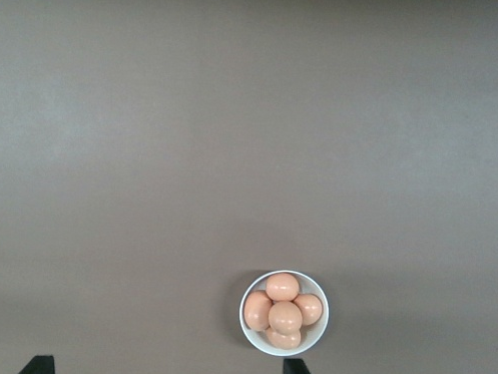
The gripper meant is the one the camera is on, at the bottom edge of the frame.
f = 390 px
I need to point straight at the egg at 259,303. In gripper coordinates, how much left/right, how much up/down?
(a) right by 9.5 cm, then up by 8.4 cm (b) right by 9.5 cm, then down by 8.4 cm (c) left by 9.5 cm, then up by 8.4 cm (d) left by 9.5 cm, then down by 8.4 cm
b
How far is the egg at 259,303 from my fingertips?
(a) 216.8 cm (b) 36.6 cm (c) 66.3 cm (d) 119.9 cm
b
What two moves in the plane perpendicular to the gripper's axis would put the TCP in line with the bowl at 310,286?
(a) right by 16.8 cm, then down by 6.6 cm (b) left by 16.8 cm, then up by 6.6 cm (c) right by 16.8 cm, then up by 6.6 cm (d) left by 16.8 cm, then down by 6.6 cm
a
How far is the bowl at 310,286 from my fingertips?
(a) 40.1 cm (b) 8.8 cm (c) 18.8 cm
a
